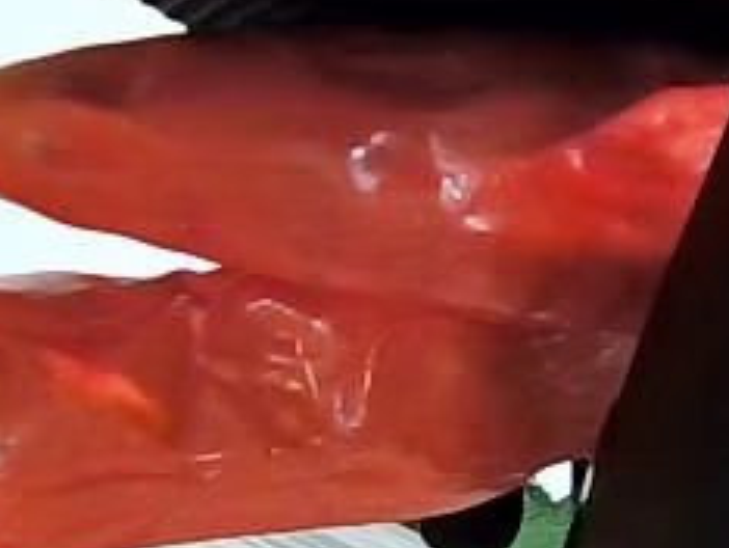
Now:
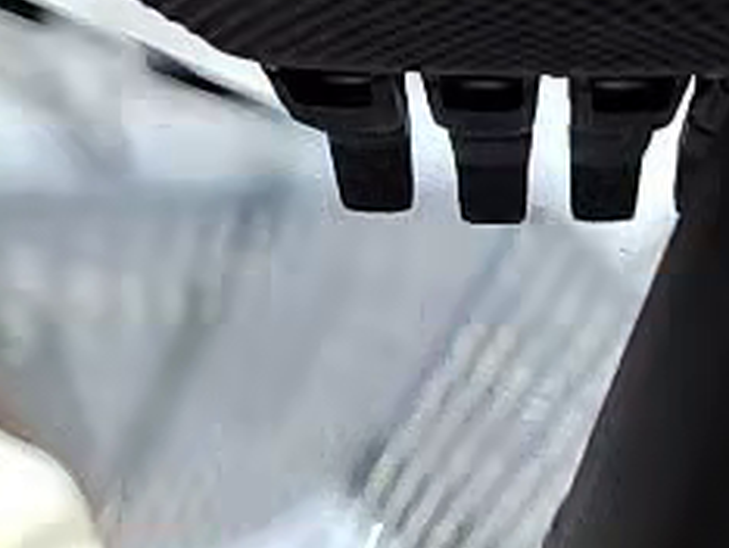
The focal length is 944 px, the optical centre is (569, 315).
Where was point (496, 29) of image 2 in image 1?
on the gripper
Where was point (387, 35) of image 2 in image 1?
on the gripper
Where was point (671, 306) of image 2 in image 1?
on the gripper
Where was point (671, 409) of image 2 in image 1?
on the gripper
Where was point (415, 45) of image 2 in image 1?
on the gripper
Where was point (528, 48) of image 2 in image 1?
on the gripper
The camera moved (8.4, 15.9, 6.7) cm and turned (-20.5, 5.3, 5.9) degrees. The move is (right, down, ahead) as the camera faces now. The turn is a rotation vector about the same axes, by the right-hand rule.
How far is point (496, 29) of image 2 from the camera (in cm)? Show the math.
Match in image 1: it moves with the camera, so can't triangulate
Depth by eye ~ 7.5 cm
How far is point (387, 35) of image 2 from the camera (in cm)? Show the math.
Match in image 1: it moves with the camera, so can't triangulate
Depth by eye ~ 7.8 cm
